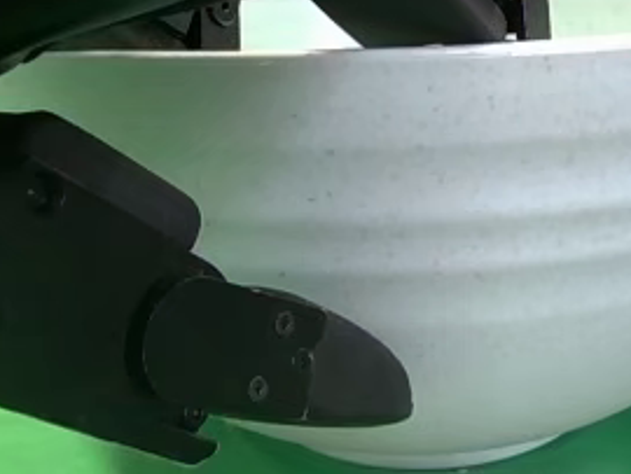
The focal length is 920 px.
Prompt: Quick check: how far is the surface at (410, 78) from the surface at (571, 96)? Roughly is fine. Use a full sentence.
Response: The vector from the surface at (410, 78) to the surface at (571, 96) has a length of 2 centimeters.

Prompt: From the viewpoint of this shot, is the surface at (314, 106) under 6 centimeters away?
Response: Nope

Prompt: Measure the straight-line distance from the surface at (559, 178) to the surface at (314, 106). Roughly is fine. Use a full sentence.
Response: The 3D distance between the surface at (559, 178) and the surface at (314, 106) comes to 4 centimeters.

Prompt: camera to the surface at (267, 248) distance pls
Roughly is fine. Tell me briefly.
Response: The surface at (267, 248) sits 15 centimeters from the camera.

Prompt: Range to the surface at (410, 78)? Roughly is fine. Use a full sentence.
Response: Measured from the camera, the surface at (410, 78) is 13 centimeters away.

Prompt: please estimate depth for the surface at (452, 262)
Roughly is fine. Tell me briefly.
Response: The surface at (452, 262) is at a depth of 14 centimeters.

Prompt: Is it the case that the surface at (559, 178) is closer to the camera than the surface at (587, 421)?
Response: Yep

